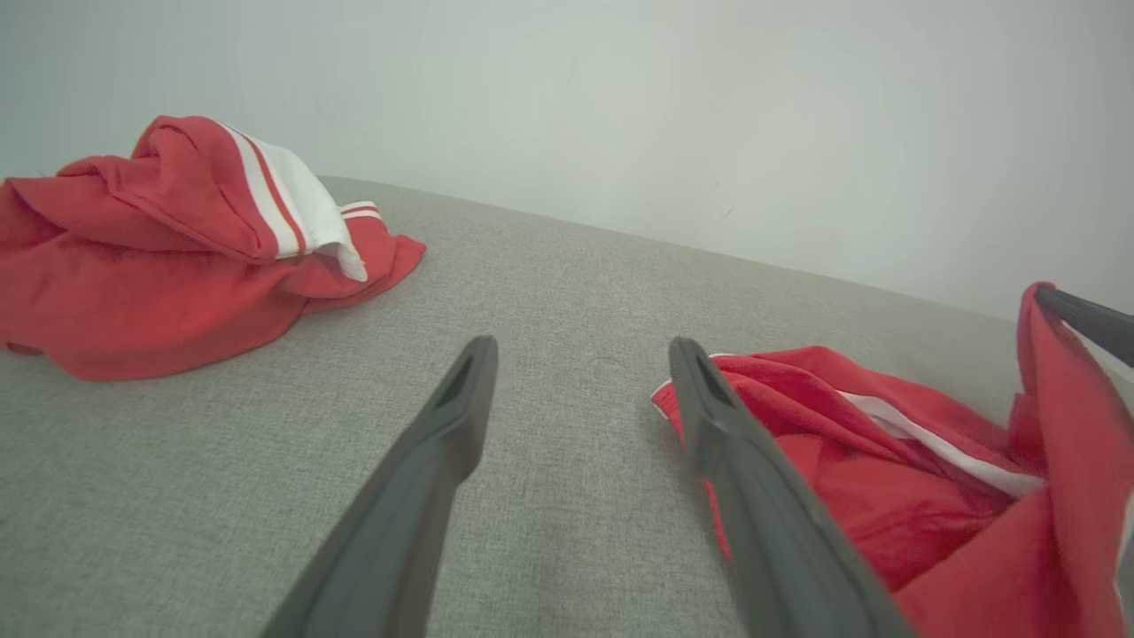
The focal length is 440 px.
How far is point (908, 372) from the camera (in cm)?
31.3
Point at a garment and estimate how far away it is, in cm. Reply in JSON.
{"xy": [174, 246], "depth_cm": 18.1}
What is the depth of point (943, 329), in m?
0.403
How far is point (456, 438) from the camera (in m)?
0.079
